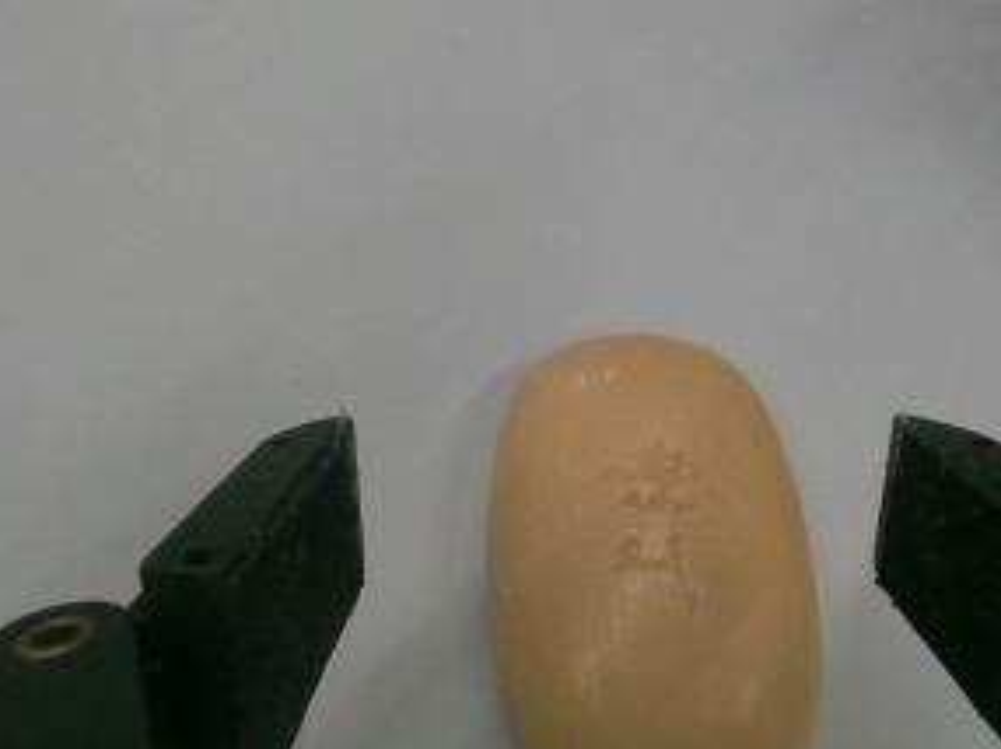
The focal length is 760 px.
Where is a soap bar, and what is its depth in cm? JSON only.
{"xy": [649, 561], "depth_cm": 12.7}
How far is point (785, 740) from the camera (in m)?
0.12
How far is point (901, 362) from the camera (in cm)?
17.8
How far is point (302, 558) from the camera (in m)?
0.08
